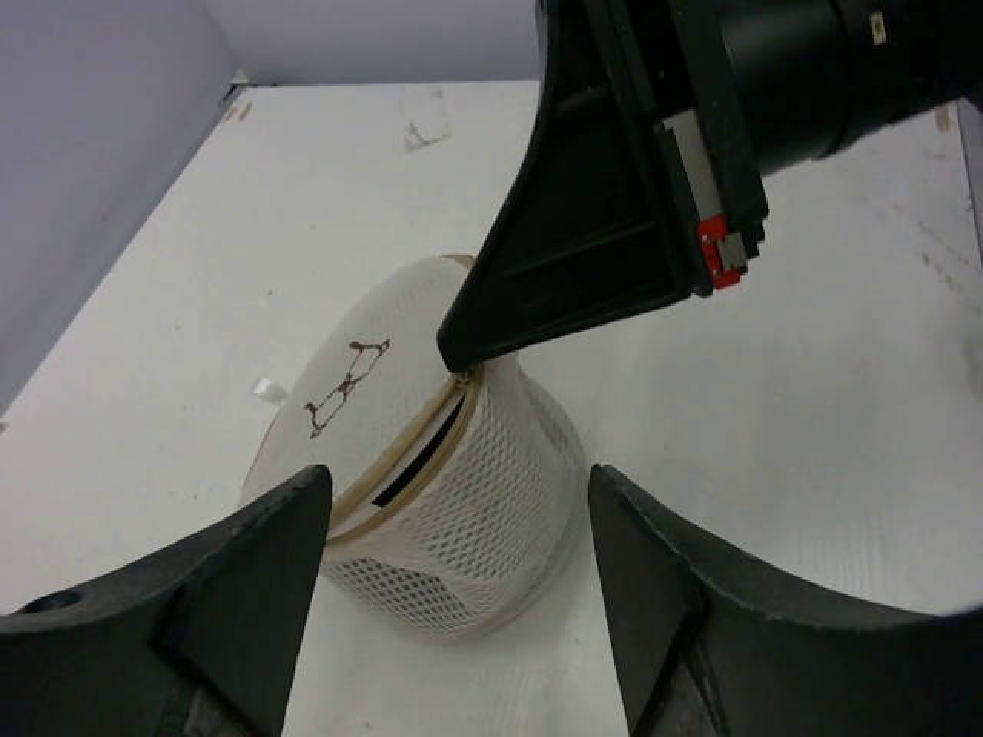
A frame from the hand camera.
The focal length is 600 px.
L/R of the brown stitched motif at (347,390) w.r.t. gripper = left
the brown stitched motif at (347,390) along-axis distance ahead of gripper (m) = 0.091
